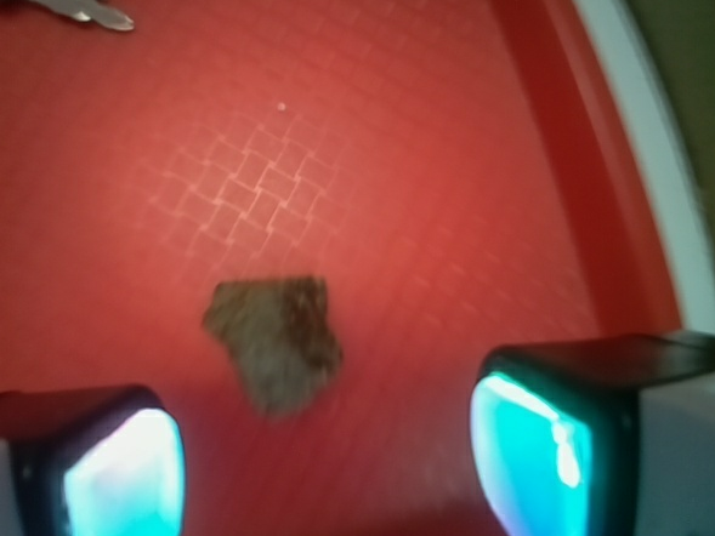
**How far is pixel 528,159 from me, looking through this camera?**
12.3 cm from the camera.

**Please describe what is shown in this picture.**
The picture shows a rough, brownish-grey, irregularly shaped piece resting on a red textured surface, with two dark gripper fingers bearing glowing cyan pads at the lower edge and part of a metallic object at the upper left.

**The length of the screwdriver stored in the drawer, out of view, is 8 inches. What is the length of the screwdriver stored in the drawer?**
The screwdriver stored in the drawer is 8 inches long.

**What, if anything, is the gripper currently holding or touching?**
The gripper does not appear to be holding anything, as its fingers are open.

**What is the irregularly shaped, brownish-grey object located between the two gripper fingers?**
It appears to be a small, rough piece of rock or a similar material.

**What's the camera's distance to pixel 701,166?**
Close to 13.5 cm.

